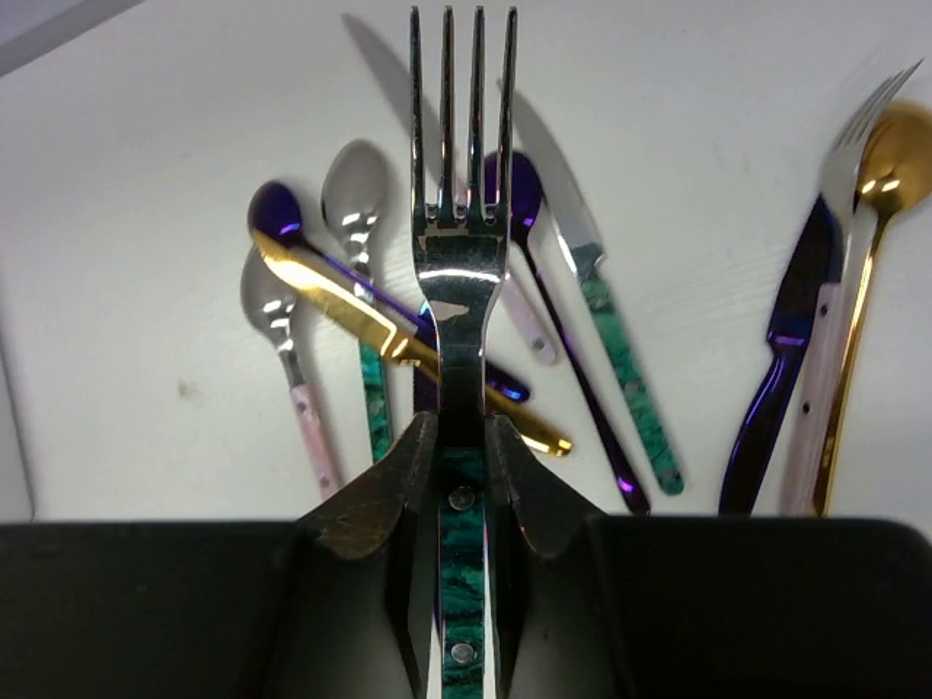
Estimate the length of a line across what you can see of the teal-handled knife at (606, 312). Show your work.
True size ≈ 21.8 cm
Edges: (526, 99), (675, 494)
Size in pixels = √((675 − 526)² + (494 − 99)²) = 422 px
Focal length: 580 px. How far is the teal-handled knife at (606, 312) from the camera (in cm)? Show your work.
Distance = focal length × true size ÷ size in pixels = 580 × 21.8 ÷ 422 = 30.0 cm
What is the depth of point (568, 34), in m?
0.30
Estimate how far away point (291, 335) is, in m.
0.34
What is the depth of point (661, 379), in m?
0.29
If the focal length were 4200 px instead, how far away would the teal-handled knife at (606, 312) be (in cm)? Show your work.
Distance = focal length × true size ÷ size in pixels = 4200 × 21.8 ÷ 422 = 217.0 cm
